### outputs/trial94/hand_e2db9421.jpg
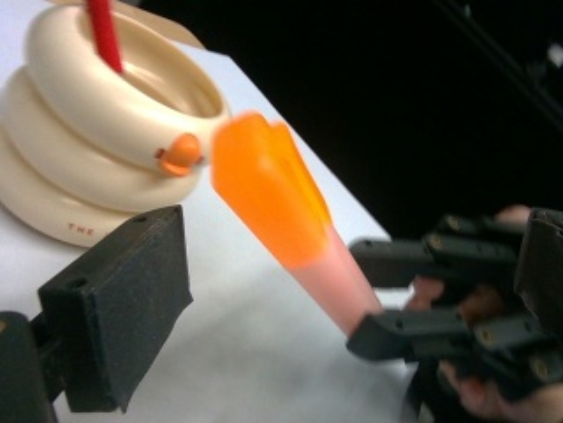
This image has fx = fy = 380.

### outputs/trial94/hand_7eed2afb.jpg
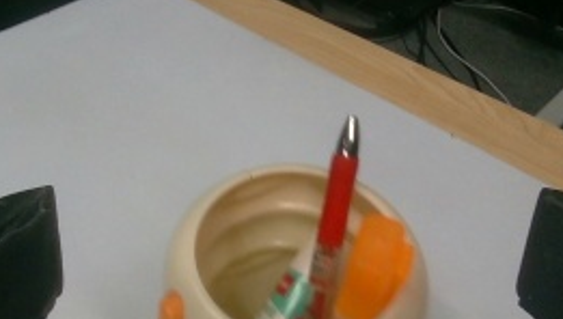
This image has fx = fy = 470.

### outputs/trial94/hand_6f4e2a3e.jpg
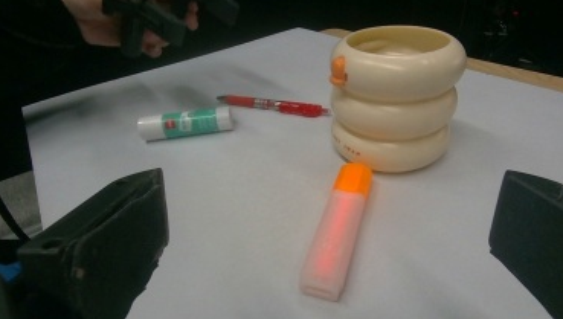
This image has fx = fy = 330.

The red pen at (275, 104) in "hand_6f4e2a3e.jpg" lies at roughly 388 mm from the camera.
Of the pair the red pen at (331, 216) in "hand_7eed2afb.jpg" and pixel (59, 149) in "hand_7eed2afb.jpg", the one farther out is pixel (59, 149) in "hand_7eed2afb.jpg".
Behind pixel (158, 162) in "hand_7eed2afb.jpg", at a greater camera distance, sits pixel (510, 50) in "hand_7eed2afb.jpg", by 1303 mm.
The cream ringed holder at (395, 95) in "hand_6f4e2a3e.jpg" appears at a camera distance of 230 mm.
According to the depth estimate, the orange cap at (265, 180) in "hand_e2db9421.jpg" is 89 mm from the camera.
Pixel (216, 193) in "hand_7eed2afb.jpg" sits 193 mm from the camera.
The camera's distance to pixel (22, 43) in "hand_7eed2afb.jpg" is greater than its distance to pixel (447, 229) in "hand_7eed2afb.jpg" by 126 mm.
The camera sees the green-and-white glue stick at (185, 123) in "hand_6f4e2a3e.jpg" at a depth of 350 mm.
